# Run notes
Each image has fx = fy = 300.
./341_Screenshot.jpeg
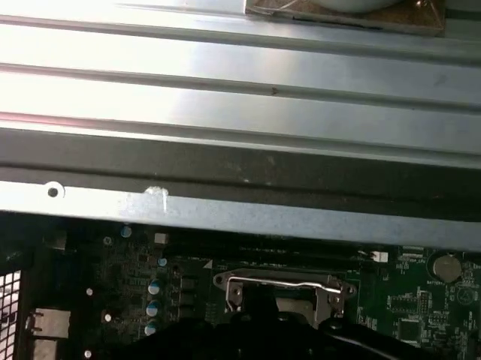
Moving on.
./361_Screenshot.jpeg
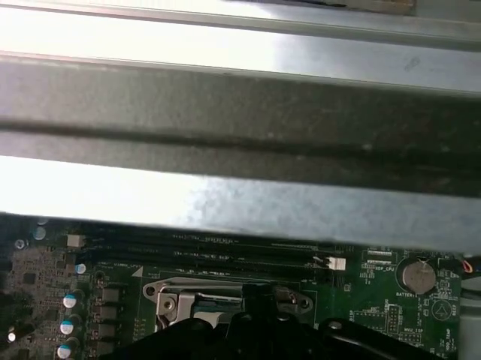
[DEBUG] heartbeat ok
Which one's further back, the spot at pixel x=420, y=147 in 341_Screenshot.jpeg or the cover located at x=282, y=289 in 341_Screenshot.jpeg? spot at pixel x=420, y=147 in 341_Screenshot.jpeg
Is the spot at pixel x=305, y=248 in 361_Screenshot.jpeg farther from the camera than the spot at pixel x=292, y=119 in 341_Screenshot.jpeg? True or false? False.
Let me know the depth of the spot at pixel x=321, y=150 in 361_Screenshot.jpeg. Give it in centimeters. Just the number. 3.5
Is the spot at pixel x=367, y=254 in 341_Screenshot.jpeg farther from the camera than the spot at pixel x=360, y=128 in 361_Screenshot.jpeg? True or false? True.
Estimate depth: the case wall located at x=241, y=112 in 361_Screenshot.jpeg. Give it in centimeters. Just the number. 3.5
